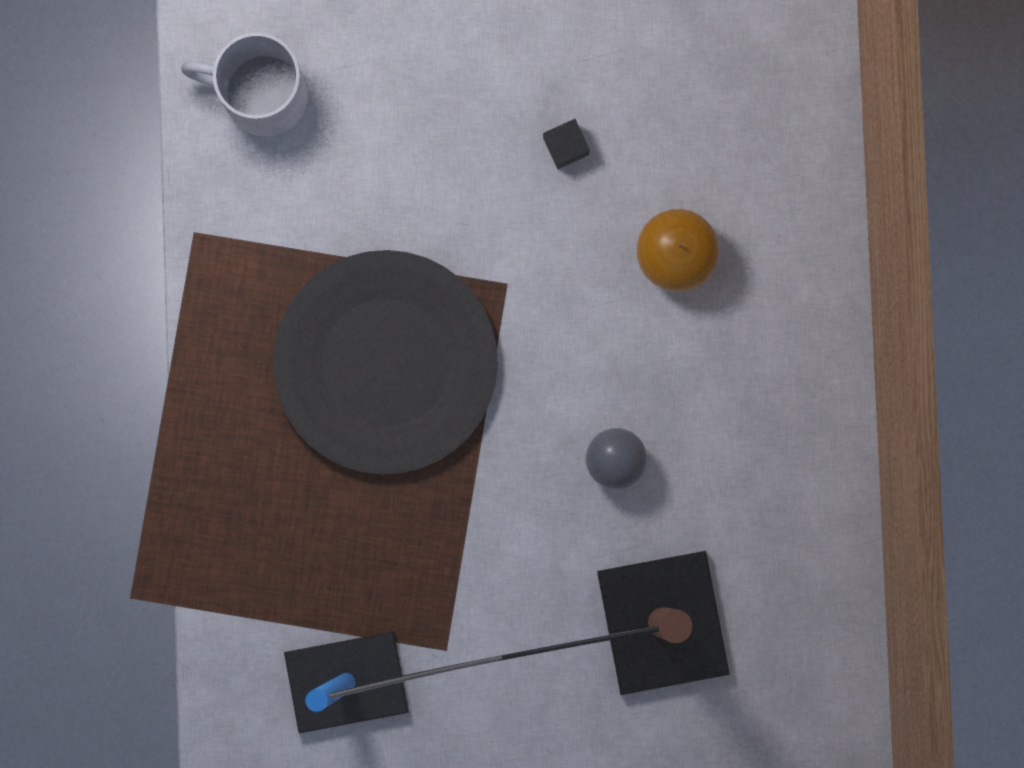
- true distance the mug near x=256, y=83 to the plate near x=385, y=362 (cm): 30
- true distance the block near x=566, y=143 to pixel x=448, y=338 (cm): 22
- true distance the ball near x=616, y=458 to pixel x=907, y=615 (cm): 31
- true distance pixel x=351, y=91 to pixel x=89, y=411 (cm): 104
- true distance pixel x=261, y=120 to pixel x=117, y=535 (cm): 112
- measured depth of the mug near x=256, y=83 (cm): 276
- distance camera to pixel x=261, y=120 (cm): 267
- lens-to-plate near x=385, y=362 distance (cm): 274
